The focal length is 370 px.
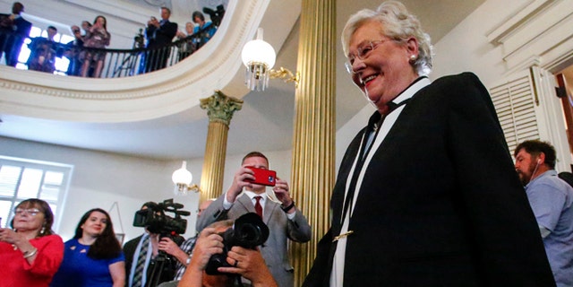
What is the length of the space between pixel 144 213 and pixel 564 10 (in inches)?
145

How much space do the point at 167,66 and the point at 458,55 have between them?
233 inches

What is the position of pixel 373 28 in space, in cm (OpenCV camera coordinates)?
(29, -38, 120)

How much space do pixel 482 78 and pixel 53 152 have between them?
10002mm

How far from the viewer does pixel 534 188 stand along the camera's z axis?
7.14ft

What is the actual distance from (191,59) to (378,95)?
6442 mm

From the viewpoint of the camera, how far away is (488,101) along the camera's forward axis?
946 mm

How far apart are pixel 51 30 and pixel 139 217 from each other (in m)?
8.95

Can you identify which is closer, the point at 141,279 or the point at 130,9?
the point at 141,279

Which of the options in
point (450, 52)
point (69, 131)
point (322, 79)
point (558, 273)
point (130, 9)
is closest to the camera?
point (558, 273)

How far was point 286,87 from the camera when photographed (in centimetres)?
621

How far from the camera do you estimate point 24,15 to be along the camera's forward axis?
34.6ft

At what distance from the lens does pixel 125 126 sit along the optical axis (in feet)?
26.3

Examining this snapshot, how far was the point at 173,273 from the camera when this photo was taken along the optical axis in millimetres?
2416

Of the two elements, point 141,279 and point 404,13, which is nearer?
point 404,13

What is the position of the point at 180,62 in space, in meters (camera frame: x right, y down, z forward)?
(-2.10, -1.60, 7.25)

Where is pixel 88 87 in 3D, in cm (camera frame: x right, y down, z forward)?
(-430, -121, 795)

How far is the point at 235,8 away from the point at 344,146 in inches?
130

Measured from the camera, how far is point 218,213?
2117 mm

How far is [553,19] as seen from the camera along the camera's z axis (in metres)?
3.18

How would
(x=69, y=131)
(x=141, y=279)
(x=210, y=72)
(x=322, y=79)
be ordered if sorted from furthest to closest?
1. (x=69, y=131)
2. (x=210, y=72)
3. (x=141, y=279)
4. (x=322, y=79)

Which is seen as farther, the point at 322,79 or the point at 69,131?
the point at 69,131

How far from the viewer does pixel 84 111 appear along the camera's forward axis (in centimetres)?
793
